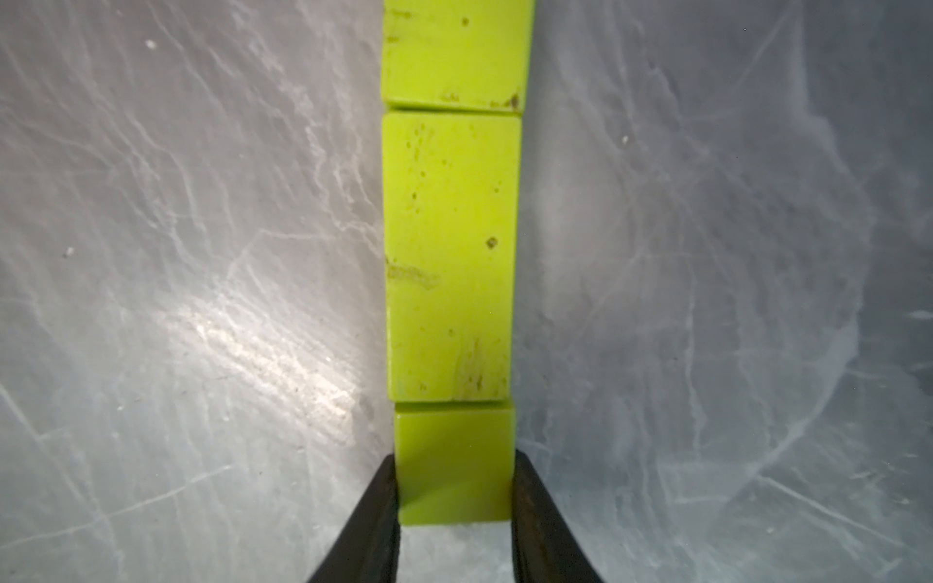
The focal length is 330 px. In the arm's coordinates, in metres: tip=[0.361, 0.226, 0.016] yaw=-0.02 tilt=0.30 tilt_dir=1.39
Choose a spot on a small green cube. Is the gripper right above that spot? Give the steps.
Small green cube: at (454, 438)
Where the gripper would land: (458, 471)
Error right in the image ≈ -0.002 m
Error up in the image ≈ 0.018 m
Image right, in the arm's axes = (cos(yaw), sin(yaw)) = (cos(-0.02), sin(-0.02)) = (1.000, -0.020)
Image up, in the arm's axes = (-sin(yaw), cos(yaw)) = (0.020, 1.000)
Move = error right × image right + error up × image up = -0.002 × (1.000, -0.020) + 0.018 × (0.020, 1.000) = (-0.002, 0.018) m
New position = tip + move = (0.361, 0.226) + (-0.002, 0.018) = (0.359, 0.244) m
Length of the move = √((-0.002)² + 0.018²) = 0.018 m
Lined up (within 0.02 m)? 0.018 < 0.02, so yes
